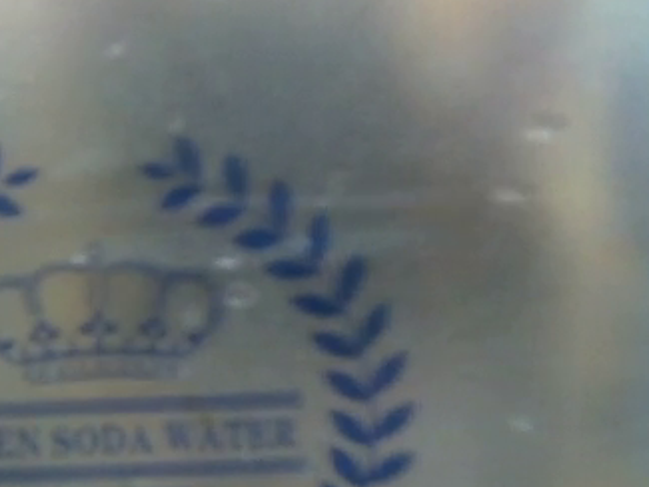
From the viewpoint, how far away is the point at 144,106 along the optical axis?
4.8 centimetres

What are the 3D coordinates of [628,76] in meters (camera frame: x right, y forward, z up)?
(0.019, 0.052, 0.011)

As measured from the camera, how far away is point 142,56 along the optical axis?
0.156ft

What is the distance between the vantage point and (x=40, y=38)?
47mm

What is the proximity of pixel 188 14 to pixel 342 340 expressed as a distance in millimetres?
23

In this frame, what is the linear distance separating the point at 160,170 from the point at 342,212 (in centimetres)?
1.2

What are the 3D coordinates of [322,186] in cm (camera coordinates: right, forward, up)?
(0.0, 5.0, 0.4)

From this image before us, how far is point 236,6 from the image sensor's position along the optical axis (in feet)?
0.156

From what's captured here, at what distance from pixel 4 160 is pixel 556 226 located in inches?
1.43

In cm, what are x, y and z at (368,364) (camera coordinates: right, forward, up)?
(0.3, 5.1, -0.8)

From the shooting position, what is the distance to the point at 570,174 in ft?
0.173

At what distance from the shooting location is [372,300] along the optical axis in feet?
0.167

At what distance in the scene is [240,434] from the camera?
0.168 feet

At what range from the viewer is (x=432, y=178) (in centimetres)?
5.1

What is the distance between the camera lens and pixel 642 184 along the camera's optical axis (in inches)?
2.08
